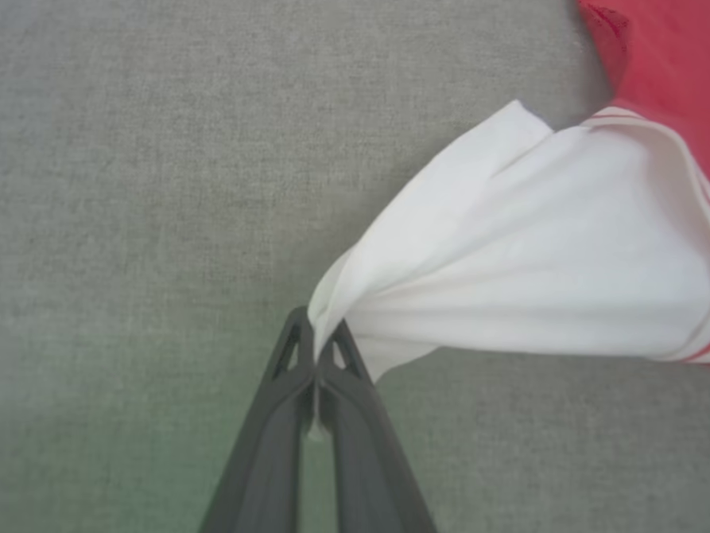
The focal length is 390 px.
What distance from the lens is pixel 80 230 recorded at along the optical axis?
0.436 ft

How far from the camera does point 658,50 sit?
161 millimetres

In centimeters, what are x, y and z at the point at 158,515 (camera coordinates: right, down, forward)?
(-6.0, 7.6, 11.4)

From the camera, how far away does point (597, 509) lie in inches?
4.90

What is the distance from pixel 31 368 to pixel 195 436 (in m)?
0.06

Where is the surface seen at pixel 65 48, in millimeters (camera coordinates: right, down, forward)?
(-134, -101, 161)

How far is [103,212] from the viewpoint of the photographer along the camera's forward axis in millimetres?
135

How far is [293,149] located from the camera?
148 mm

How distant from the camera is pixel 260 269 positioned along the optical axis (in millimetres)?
133

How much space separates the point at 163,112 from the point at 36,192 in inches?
2.28

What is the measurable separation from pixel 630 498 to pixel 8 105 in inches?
10.86

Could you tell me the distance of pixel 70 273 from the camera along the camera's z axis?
12.8 cm

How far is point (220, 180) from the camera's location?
5.59 inches

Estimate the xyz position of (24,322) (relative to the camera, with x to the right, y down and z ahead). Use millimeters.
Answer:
(-114, 20, 123)

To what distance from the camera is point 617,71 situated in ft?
0.53

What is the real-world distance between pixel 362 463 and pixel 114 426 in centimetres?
9.8

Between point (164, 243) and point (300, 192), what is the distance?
53mm

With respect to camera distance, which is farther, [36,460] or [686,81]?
[686,81]

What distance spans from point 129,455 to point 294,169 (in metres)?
0.11

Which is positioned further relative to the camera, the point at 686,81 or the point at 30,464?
the point at 686,81
